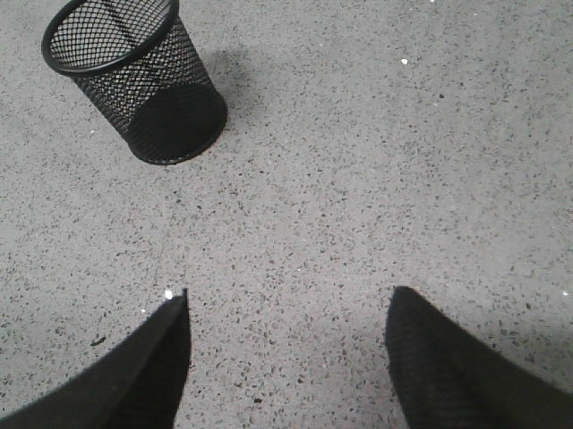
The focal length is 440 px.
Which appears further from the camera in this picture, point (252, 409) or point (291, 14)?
point (291, 14)

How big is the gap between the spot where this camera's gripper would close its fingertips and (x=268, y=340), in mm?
133

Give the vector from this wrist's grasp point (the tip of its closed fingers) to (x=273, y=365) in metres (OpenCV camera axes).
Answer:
(-0.009, 0.054, 0.117)

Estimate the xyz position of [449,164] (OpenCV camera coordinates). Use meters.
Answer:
(0.100, -0.026, 0.275)

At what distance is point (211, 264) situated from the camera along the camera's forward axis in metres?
0.275

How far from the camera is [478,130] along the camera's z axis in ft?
0.927

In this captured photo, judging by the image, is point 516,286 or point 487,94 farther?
point 487,94

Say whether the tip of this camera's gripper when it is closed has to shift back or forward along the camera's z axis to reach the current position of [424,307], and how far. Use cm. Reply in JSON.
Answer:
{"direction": "back", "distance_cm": 1.8}

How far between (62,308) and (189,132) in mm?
142

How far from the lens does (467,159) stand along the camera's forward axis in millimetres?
273

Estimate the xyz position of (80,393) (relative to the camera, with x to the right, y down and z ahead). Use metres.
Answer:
(-0.034, 0.030, 0.071)

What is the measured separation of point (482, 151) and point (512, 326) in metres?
0.109

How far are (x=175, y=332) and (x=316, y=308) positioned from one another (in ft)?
0.512

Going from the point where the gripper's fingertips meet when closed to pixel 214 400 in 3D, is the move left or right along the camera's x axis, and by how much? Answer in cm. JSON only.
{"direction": "left", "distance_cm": 4.0}

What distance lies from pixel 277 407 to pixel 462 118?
21.0cm

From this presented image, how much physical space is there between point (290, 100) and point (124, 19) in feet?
0.420

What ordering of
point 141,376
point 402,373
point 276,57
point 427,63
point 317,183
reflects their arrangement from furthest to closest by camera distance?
point 276,57, point 427,63, point 317,183, point 402,373, point 141,376

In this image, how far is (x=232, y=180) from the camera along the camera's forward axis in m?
0.306

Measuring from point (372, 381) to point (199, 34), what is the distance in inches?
12.88

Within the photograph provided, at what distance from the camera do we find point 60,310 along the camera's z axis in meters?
0.281

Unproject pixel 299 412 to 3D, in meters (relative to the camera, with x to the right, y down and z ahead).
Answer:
(0.005, 0.104, 0.220)

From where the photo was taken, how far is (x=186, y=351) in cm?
10.5

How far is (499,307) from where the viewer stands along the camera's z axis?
22.5 centimetres

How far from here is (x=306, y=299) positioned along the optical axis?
24.9 cm

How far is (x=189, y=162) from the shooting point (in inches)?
12.73

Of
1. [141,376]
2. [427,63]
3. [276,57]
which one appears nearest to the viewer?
[141,376]
